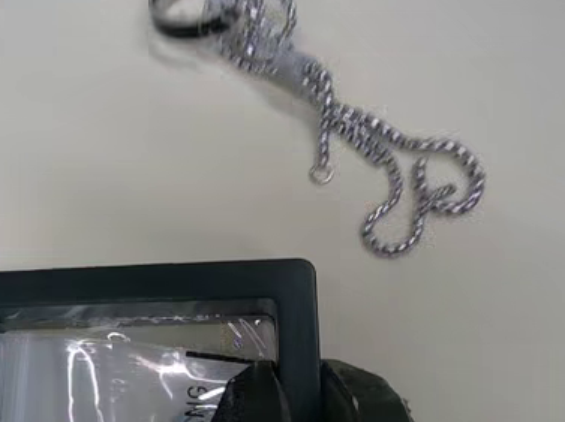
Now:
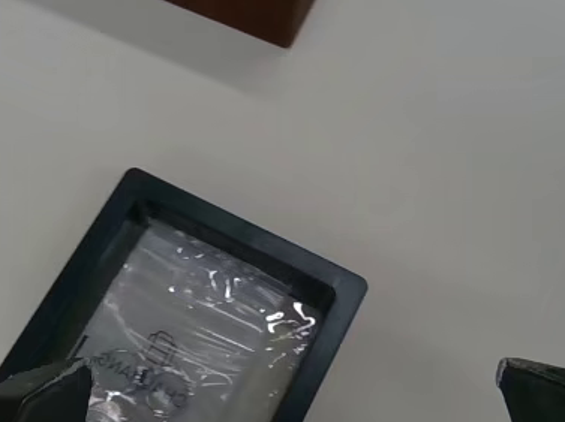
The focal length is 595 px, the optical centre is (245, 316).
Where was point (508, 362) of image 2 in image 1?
on the gripper
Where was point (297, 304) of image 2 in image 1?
out of view
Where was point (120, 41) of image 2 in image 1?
out of view
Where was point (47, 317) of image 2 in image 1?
out of view
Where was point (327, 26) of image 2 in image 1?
out of view
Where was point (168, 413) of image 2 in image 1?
out of view
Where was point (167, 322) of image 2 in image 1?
out of view
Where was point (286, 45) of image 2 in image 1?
out of view
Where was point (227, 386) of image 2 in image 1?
out of view
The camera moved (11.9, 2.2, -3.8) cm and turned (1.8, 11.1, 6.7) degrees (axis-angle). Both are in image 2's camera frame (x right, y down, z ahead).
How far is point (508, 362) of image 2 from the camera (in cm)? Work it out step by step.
In image 1: it moves with the camera, so can't triangulate
Depth ≈ 9.9 cm
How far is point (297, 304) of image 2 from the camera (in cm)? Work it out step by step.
In image 1: out of view, so can't triangulate
Depth ≈ 15.6 cm
